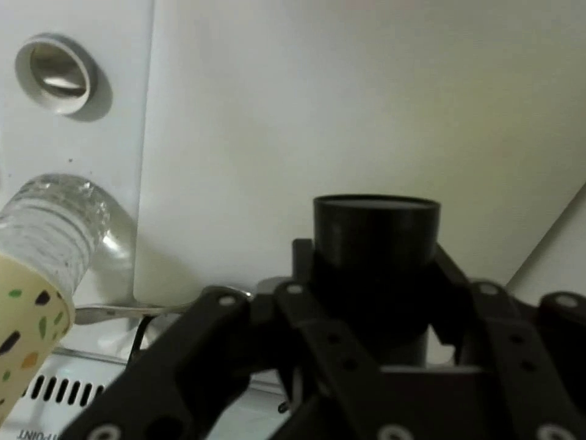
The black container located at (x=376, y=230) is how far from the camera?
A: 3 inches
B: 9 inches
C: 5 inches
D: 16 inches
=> C
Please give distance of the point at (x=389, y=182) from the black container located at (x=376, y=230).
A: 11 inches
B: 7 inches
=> B
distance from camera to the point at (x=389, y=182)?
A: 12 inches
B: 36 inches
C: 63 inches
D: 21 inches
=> A
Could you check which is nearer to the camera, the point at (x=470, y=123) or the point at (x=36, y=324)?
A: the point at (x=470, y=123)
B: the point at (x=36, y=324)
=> B
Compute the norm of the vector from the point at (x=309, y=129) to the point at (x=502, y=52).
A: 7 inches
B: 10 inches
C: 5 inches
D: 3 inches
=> C
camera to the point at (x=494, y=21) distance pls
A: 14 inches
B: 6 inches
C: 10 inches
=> C
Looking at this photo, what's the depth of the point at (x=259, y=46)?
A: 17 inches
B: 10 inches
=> B
